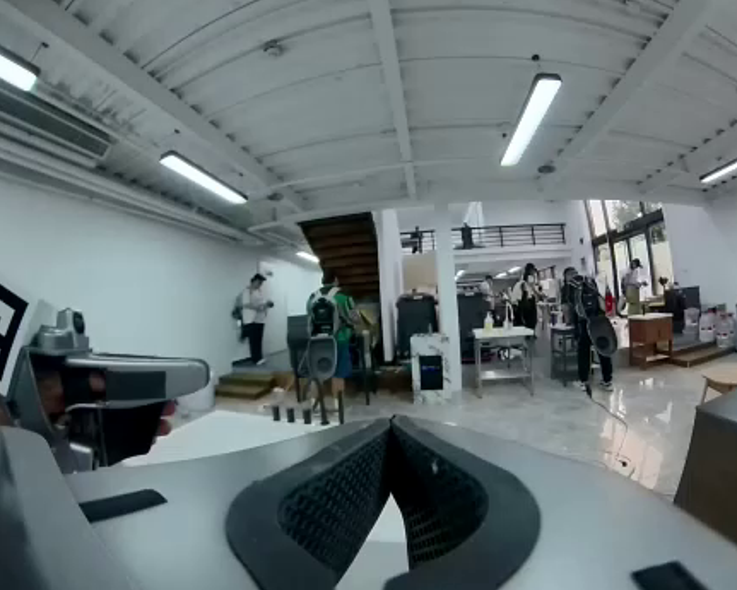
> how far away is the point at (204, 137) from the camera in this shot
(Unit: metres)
1.891 metres
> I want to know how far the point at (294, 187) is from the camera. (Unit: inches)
136.2 inches
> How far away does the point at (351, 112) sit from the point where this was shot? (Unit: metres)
2.029 metres
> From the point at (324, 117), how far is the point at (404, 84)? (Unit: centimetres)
78.2 centimetres
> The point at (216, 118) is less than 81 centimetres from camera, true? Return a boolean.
False
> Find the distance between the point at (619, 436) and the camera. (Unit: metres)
1.338 metres
